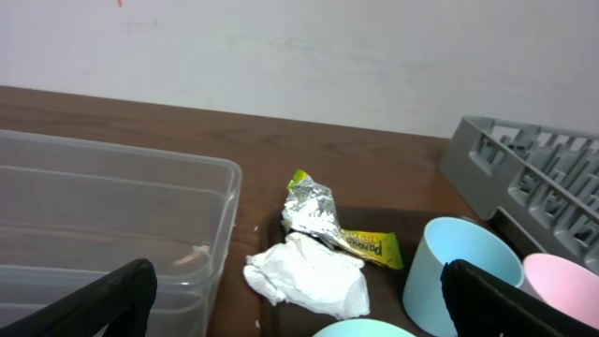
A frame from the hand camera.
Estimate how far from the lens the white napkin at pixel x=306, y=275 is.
274 mm.
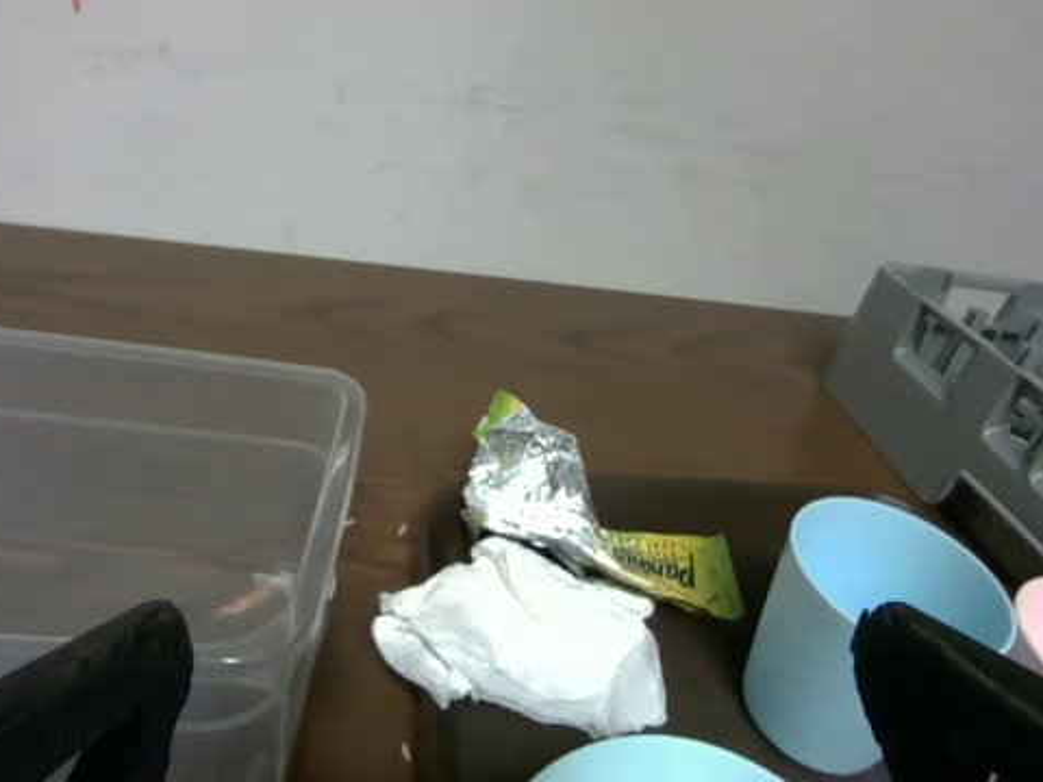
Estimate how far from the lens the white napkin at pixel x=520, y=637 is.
274 mm.
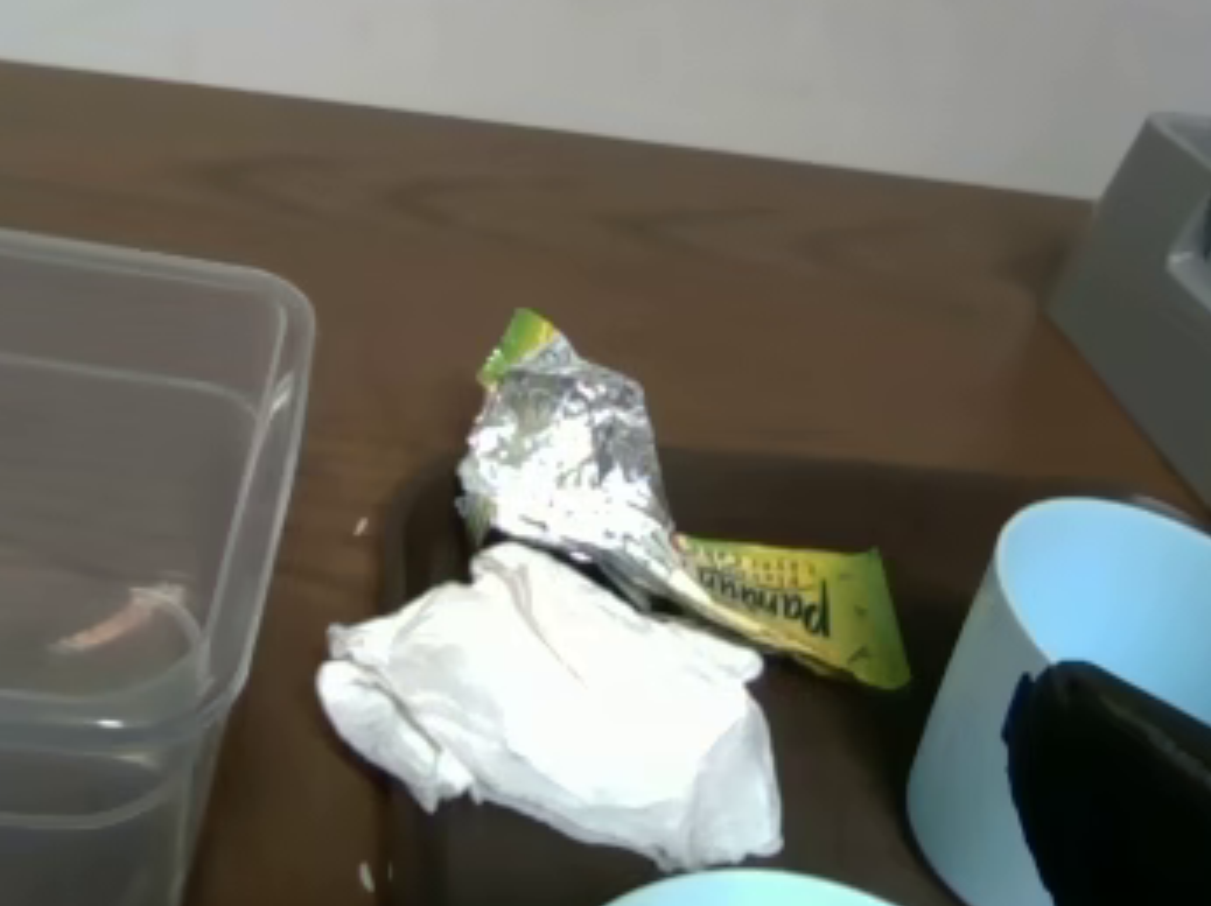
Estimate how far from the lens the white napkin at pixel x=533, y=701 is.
275 mm.
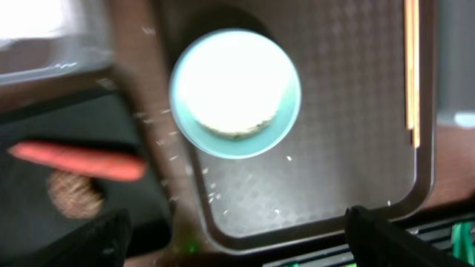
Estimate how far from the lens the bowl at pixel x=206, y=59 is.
229 mm.
